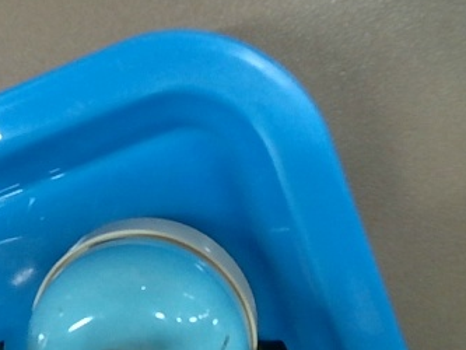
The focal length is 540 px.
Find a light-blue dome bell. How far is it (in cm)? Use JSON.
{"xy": [142, 343], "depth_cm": 11.6}
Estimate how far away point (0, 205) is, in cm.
16.1
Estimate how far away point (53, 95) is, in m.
0.12
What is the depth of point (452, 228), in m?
0.15
